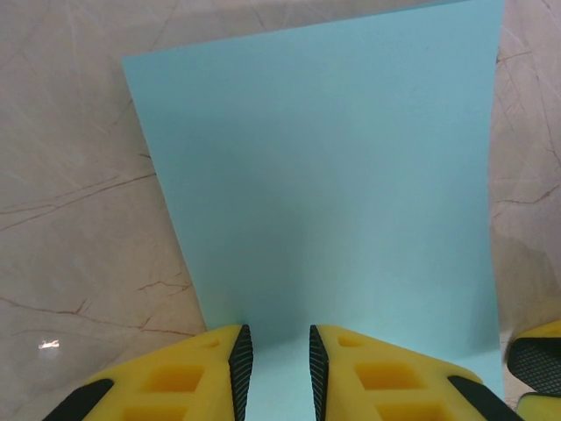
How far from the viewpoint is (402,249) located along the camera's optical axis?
10.4cm

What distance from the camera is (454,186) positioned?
0.105 m

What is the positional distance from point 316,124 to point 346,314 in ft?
0.185

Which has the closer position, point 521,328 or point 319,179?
point 319,179

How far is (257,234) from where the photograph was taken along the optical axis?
8.7cm

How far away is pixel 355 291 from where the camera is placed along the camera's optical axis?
10.2 cm

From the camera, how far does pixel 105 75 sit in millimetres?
68

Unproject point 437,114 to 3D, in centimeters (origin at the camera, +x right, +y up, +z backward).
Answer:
(4.6, 2.7, -9.7)

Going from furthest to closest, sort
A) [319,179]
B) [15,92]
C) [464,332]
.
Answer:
1. [464,332]
2. [319,179]
3. [15,92]

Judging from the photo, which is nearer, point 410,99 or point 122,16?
point 122,16

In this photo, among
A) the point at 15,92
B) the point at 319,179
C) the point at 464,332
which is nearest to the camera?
the point at 15,92

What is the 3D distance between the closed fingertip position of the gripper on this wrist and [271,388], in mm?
18

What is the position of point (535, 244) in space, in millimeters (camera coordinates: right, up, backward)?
(95, -12, -125)

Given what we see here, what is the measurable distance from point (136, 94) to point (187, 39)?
16mm

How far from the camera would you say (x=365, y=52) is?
0.278 ft

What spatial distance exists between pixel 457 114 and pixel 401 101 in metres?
0.020

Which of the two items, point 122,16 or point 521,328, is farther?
point 521,328

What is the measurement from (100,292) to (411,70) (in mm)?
95

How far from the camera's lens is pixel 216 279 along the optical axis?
8.6 centimetres

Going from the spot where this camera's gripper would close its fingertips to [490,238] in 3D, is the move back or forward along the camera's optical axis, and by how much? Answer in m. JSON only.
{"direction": "forward", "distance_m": 0.023}

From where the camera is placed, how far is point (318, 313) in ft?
0.325

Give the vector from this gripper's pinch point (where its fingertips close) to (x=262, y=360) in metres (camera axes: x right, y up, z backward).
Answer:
(-0.004, -0.007, -0.004)

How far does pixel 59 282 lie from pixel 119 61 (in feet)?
0.159

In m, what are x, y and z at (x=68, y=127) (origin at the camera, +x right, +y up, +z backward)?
(-0.041, 0.017, -0.068)

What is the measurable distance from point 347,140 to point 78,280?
0.236 ft

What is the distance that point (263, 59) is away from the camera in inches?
3.05

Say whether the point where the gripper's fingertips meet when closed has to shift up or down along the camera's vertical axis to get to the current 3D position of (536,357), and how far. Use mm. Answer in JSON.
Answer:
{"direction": "down", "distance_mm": 19}
